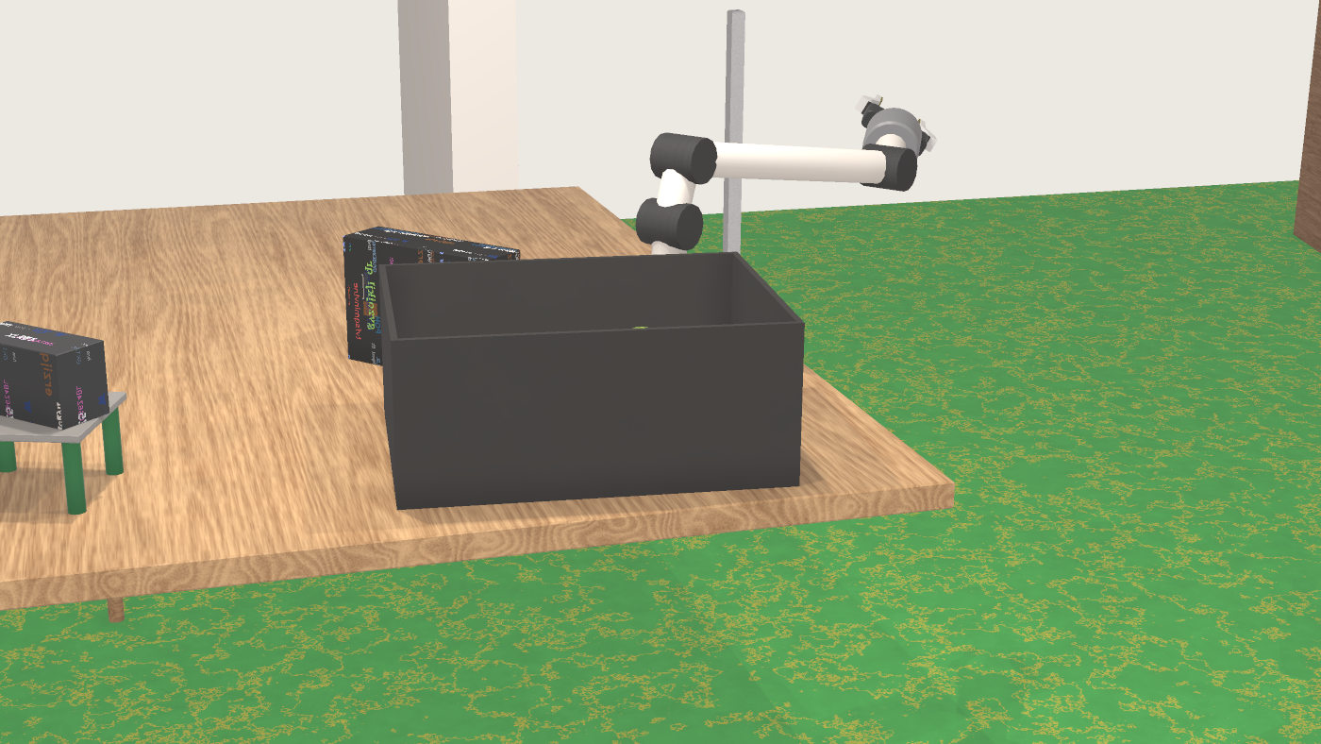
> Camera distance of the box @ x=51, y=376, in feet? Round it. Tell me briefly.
Maybe 6 feet.
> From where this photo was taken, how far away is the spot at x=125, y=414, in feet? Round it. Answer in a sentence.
The camera is 7 feet from the spot at x=125, y=414.
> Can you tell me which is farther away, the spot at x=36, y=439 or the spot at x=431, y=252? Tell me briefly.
the spot at x=431, y=252
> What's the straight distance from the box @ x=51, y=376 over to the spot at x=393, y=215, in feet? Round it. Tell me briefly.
About 4 feet apart.
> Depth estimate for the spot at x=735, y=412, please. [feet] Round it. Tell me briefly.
6 feet from the camera.
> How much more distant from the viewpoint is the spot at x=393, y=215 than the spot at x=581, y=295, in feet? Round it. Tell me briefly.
3 feet farther.
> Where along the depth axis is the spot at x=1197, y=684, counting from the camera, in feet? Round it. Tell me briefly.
About 10 feet from the camera.
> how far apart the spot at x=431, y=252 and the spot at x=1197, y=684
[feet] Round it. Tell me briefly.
About 6 feet, straight-line.
